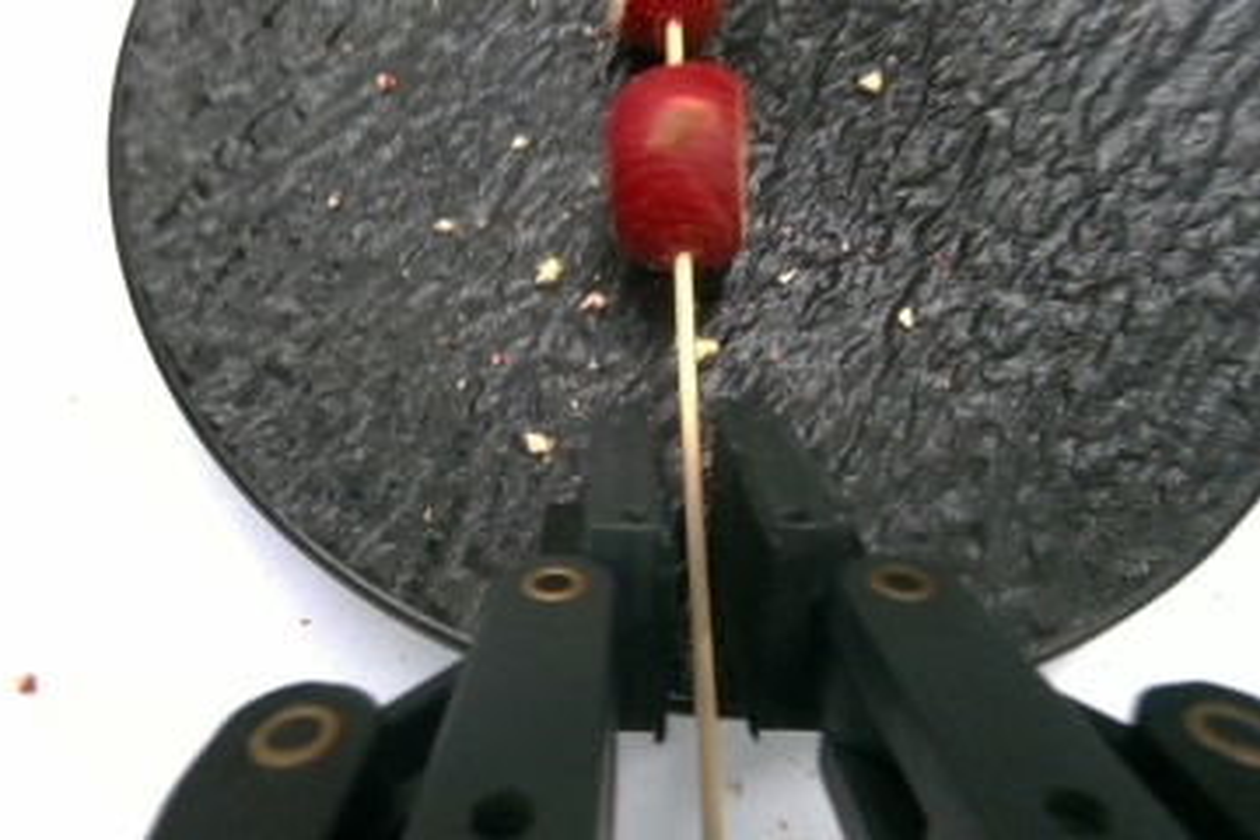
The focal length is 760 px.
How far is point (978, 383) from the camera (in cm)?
12.5
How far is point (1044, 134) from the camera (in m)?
0.14
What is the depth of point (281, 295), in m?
0.12
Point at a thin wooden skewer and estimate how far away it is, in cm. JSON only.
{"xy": [701, 614], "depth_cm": 8.9}
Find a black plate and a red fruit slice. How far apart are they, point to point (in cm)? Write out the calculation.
Black plate: pixel (1076, 197), depth ≈ 13.6 cm
Red fruit slice: pixel (673, 120), depth ≈ 9.8 cm
Offset across the image ≈ 7.6 cm
Depth offset = 13.6 - 9.8 = 3.8 cm
Straight-line distance = √(offset across the image² + depth offset²) = √(7.6² + 3.8²) = 8.5 cm
